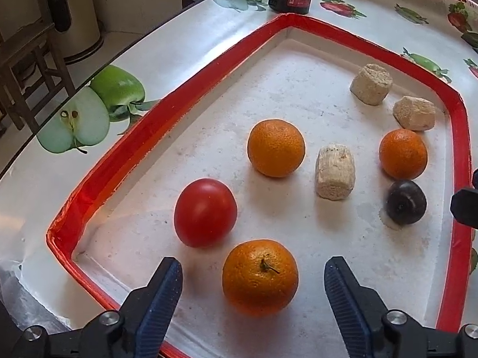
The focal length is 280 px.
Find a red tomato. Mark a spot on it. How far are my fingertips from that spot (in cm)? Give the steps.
Where the fingertips would meet: at (251, 262), depth ≈ 13.1 cm
Red tomato: at (205, 212), depth ≈ 12.8 cm
Ahead = object depth − fingertip depth = 12.8 − 13.1 = -0.3 cm
Right of the fingertips ≈ -2.1 cm
Down from the fingertips ≈ -2.4 cm
Distance = √(ahead² + right² + down²) = √((-0.3)² + (-2.1)² + (-2.4)²) = 3.2 cm
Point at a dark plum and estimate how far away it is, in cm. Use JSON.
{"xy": [405, 202], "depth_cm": 15.1}
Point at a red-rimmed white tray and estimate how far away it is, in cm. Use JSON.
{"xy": [461, 145], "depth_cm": 18.8}
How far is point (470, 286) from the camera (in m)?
0.145
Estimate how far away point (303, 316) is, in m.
0.130
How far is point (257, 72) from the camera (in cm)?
23.4
